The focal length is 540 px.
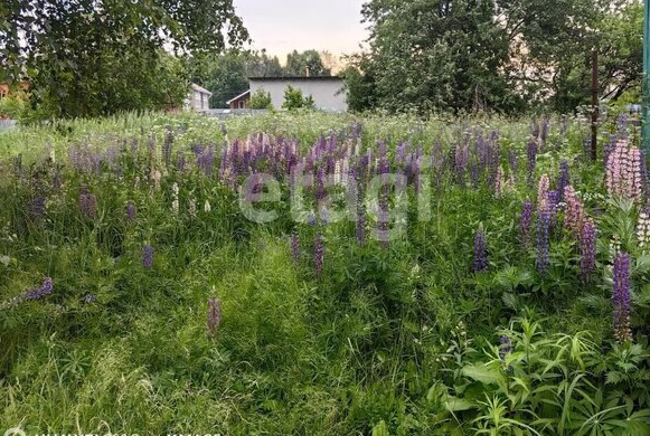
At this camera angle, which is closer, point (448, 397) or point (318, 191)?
point (448, 397)

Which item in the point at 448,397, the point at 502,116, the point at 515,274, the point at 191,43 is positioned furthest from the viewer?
the point at 502,116

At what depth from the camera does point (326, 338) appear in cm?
287

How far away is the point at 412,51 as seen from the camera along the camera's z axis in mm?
21888

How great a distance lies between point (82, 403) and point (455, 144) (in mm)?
3849

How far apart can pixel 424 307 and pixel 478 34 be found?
68.2 feet

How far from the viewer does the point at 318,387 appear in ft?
8.47

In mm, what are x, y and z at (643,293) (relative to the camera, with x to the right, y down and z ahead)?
(1356, 321, 2251)

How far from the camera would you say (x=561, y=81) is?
869 inches

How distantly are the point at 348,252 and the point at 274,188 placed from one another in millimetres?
1369

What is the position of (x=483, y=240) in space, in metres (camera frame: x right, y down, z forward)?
(0.88, 0.13, 2.97)

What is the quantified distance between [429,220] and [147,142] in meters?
3.21

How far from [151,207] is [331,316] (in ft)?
6.12

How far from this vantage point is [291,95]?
31.5 meters

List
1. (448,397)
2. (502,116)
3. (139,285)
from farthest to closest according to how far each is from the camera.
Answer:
(502,116)
(139,285)
(448,397)

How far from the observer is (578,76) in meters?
21.0

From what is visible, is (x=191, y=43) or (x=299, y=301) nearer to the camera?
(x=299, y=301)

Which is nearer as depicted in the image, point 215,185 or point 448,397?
point 448,397

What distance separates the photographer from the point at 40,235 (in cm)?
381

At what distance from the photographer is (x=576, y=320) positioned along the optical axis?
2545mm

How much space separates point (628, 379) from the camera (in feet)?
6.73

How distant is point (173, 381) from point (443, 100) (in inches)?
759

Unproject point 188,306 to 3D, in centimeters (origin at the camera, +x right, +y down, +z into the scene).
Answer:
(-82, 53, 322)
